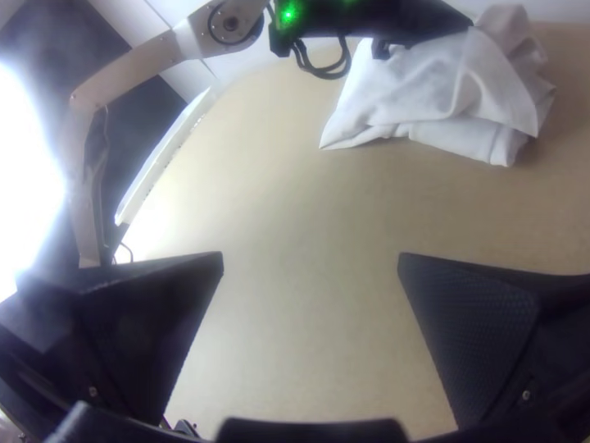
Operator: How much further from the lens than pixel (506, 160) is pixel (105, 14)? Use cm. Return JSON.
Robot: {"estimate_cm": 84.2}
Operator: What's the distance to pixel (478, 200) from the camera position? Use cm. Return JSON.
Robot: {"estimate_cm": 21.1}
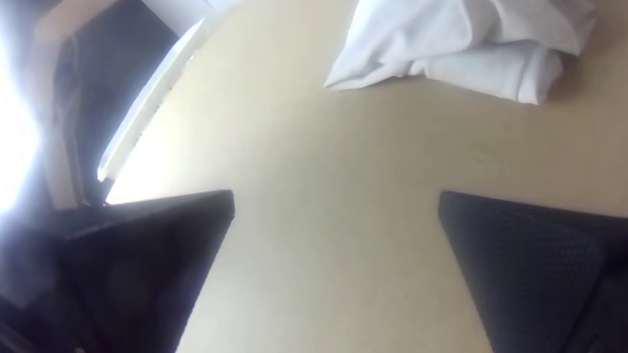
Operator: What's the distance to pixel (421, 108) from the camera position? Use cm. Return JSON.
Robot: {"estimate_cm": 29.1}
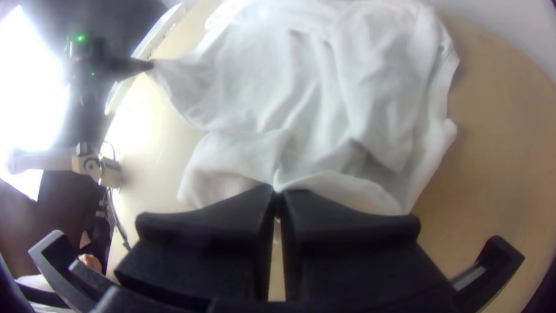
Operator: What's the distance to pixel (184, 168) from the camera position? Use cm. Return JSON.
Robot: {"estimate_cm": 32.2}
